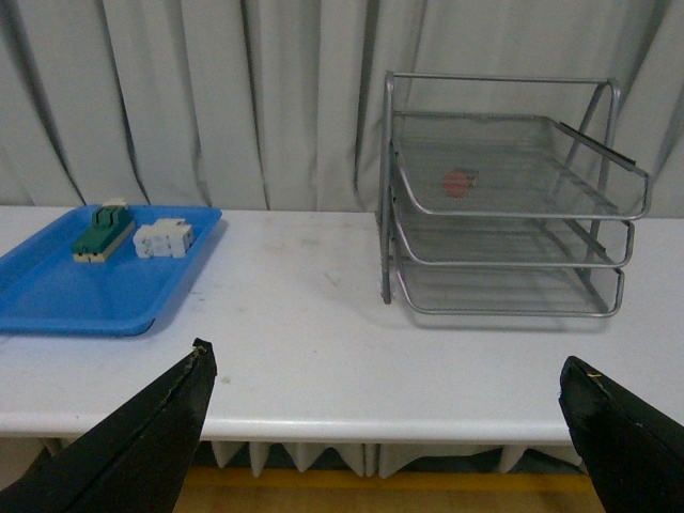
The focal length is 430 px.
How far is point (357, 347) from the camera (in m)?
0.479
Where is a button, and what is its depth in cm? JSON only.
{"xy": [456, 184], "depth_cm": 66.7}
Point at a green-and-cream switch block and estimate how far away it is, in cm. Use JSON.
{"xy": [102, 231], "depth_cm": 64.0}
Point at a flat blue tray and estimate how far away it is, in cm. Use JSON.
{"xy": [65, 294], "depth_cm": 56.0}
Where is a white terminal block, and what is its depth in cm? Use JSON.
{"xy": [161, 237], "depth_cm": 61.8}
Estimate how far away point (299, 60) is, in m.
0.634
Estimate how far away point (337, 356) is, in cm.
46.7
